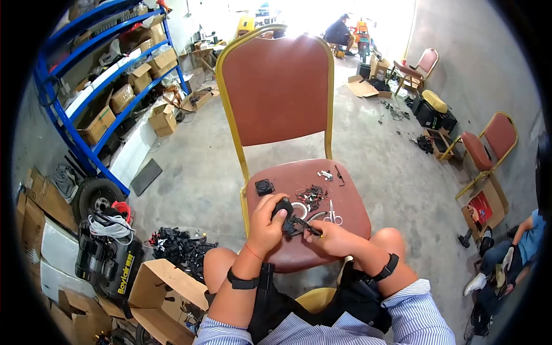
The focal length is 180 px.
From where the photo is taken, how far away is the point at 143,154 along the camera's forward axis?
4.341ft

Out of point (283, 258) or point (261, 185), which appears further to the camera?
point (261, 185)

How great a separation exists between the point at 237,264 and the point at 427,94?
220.9cm

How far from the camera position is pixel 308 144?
1.36 m

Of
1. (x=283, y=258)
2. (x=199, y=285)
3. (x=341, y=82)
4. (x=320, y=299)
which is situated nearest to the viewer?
(x=283, y=258)

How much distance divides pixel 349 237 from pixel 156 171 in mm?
1540

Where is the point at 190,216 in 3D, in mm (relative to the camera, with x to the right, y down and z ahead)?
(-587, 267, 1026)

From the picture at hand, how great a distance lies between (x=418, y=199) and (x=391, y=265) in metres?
1.07

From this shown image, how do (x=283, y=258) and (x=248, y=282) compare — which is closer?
(x=248, y=282)

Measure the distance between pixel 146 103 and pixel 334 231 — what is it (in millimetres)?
2073

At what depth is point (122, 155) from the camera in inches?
43.14

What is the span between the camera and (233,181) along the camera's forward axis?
1.18 meters

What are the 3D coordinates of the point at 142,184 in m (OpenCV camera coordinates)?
(-1.207, 0.082, 1.197)

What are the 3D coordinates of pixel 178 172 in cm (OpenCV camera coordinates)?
(-79.8, -2.4, 122.0)

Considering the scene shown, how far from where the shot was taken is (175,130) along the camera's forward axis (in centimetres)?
153.7

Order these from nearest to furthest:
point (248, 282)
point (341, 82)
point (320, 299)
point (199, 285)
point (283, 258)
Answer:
point (248, 282) < point (283, 258) < point (320, 299) < point (199, 285) < point (341, 82)

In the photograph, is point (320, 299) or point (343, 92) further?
point (343, 92)

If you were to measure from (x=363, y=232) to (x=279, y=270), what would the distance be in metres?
0.29

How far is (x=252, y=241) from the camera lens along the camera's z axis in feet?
1.13

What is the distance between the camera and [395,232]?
42.2 cm

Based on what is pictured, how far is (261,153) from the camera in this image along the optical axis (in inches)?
49.85

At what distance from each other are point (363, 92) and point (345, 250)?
195.0cm

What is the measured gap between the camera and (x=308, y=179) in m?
0.62
